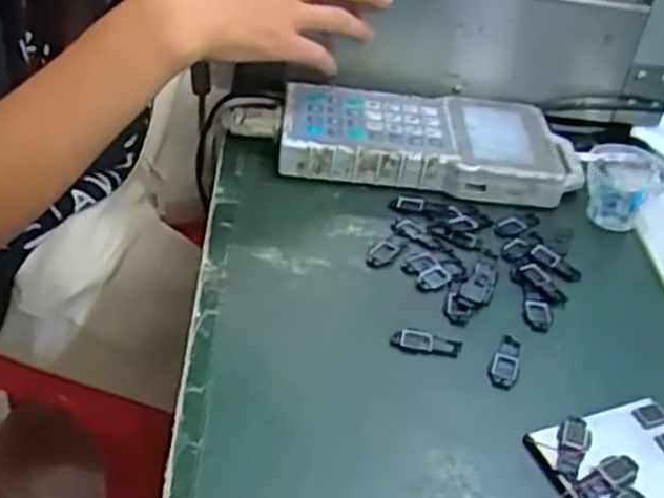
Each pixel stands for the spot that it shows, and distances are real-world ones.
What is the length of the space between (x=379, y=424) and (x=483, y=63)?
362mm

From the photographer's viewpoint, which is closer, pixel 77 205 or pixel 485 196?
pixel 485 196

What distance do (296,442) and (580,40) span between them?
0.418m

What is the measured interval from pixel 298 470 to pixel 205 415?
5.4 centimetres

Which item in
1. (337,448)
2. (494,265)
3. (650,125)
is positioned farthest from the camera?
(650,125)

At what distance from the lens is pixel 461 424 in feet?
1.414

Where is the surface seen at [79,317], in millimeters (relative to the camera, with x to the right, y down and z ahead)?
(-218, 59, 736)

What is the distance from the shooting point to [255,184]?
0.589 metres

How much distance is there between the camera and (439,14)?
25.06 inches

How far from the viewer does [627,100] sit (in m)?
0.675

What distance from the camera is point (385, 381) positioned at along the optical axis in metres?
0.455

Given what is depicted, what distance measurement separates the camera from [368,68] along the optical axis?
676 millimetres

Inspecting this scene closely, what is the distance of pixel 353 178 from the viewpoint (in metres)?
0.590

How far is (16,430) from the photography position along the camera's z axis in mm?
1227

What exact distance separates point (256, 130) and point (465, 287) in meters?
0.199

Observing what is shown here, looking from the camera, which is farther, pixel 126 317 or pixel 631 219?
pixel 126 317

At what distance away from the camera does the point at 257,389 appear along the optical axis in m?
0.437

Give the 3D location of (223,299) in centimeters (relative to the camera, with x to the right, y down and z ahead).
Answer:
(-6.3, 2.9, 49.0)

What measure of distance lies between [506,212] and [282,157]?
0.162 m

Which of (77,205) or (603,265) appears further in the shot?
(77,205)

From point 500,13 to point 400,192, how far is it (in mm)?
170

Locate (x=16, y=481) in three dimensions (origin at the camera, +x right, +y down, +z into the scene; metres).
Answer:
(-0.442, 0.326, 1.199)

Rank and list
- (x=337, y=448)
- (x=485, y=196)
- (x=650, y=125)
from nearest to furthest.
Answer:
(x=337, y=448), (x=485, y=196), (x=650, y=125)
